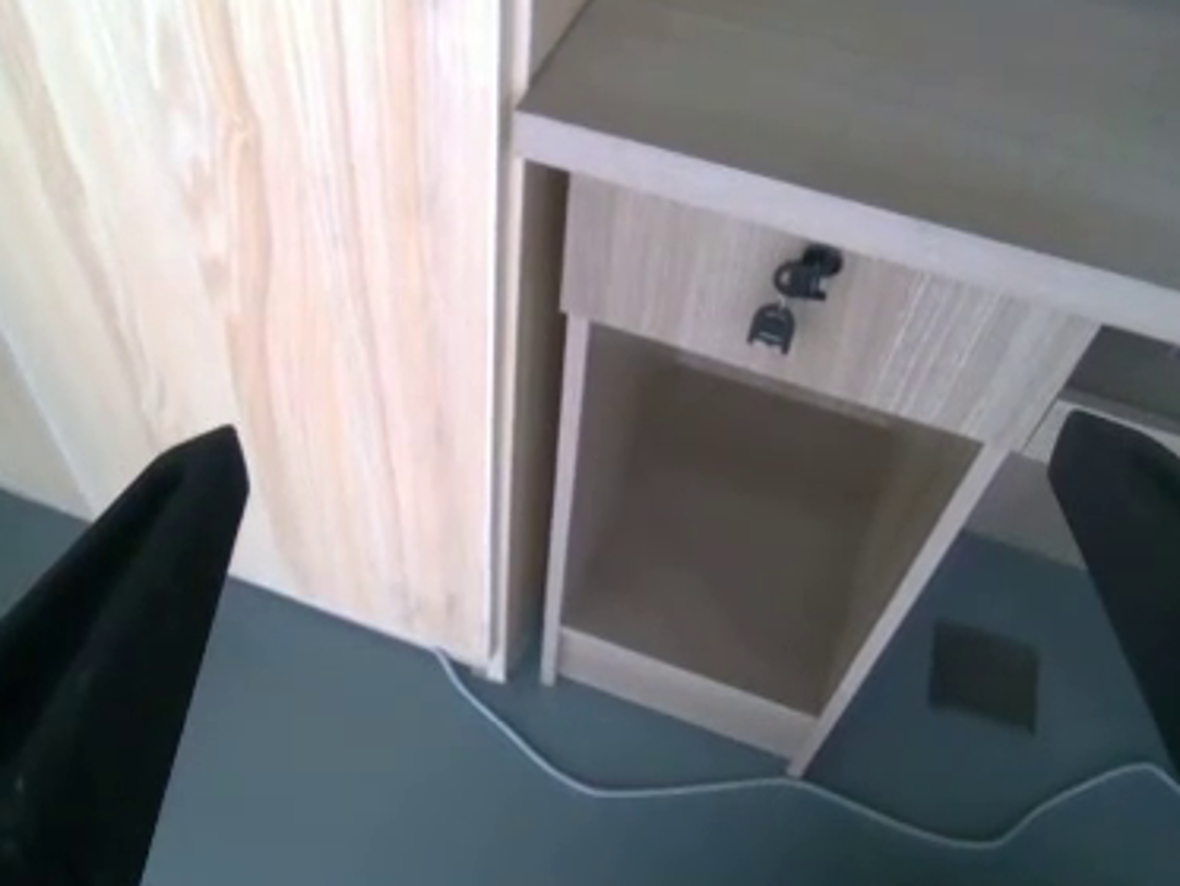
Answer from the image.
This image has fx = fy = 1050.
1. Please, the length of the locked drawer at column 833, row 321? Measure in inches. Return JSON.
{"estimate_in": 10.8}
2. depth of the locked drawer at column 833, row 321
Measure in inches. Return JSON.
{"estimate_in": 22.2}
